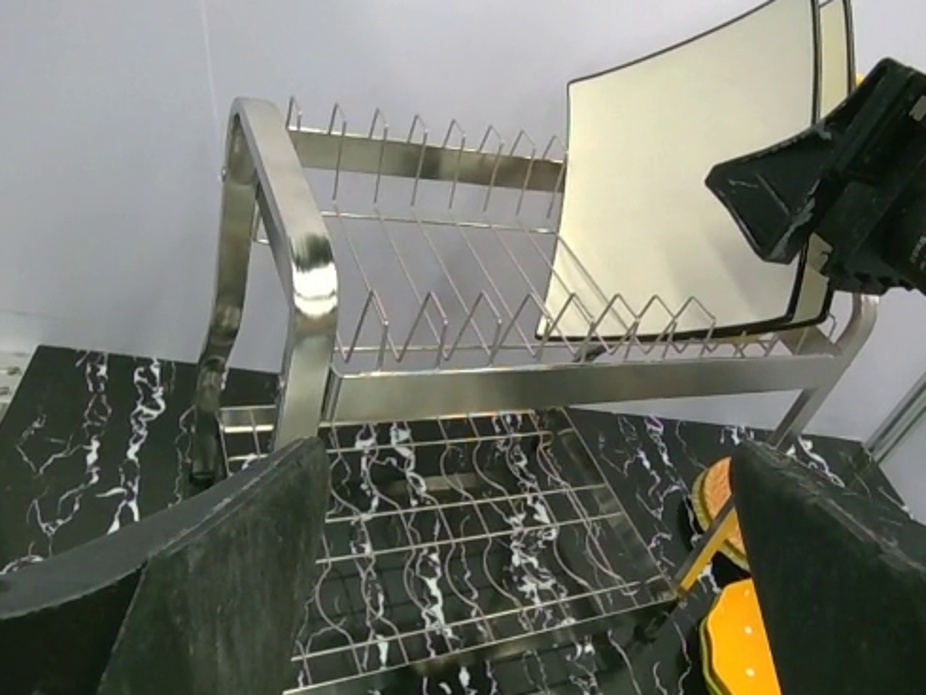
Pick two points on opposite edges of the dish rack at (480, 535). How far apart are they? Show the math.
Physical span ≈ 48.2 cm
Edge pixels: (499, 653), (561, 145)
Span in pixels = √((561 − 499)² + (653 − 145)²) = 512 px
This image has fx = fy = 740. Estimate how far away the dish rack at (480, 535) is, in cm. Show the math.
Distance = focal length × physical span ÷ span in pixels = 740 × 48.2 ÷ 512 = 69.7 cm
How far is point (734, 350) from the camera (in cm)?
54.9
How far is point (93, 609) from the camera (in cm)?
7.0
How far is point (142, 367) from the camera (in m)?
0.780
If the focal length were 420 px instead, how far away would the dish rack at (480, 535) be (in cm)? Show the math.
Distance = focal length × physical span ÷ span in pixels = 420 × 48.2 ÷ 512 = 39.5 cm
